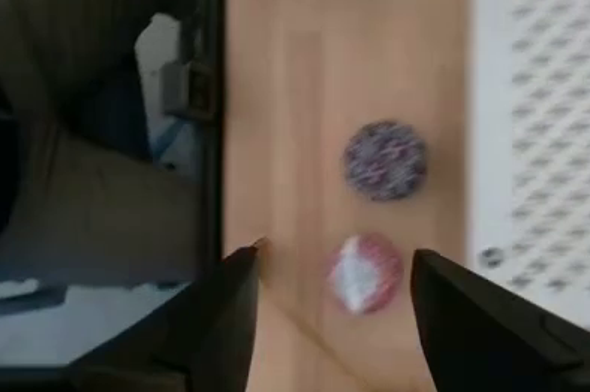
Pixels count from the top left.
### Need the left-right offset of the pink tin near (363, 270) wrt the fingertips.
right 4.0 centimetres

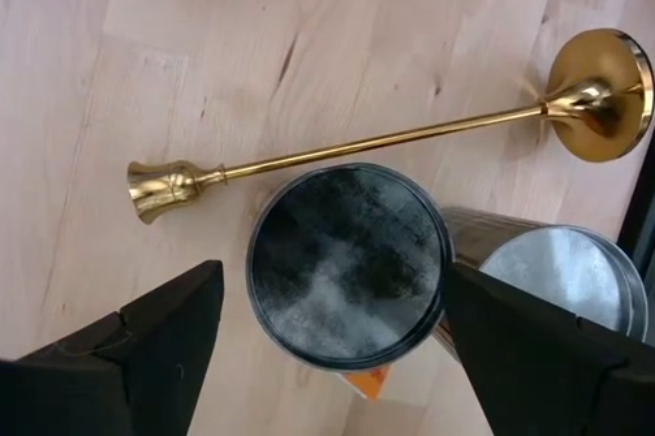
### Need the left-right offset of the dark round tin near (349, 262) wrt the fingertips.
right 1.1 centimetres

